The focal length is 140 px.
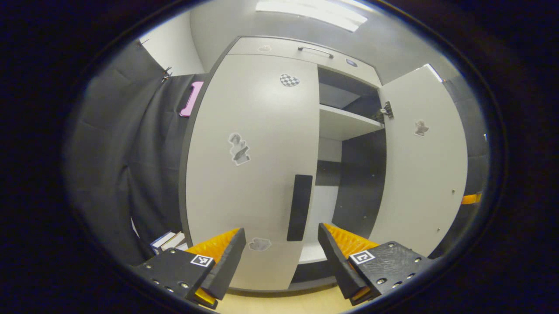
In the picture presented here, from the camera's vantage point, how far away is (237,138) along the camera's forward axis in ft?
0.845

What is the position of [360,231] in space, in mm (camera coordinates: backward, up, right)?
(-396, -314, 311)

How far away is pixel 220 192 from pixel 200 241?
0.156 m

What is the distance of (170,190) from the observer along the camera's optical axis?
24.52 inches

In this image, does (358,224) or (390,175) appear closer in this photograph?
(390,175)

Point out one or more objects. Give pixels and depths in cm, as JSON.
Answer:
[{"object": "black handle", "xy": [299, 207], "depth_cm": 23.0}]

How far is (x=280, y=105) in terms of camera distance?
0.900 ft

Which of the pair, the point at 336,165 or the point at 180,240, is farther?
the point at 336,165

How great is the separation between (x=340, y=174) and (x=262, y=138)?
1.654ft

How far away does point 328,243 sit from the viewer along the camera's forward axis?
0.104m

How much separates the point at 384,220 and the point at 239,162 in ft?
1.464

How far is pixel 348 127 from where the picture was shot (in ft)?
1.421

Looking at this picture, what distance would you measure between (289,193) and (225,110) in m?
0.233

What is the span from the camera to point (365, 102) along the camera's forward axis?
0.434 m

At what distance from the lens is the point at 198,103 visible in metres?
0.249

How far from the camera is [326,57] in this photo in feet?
1.028

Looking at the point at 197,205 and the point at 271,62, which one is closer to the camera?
the point at 197,205

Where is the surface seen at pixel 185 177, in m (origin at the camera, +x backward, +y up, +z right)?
(-0.236, -0.043, -0.188)
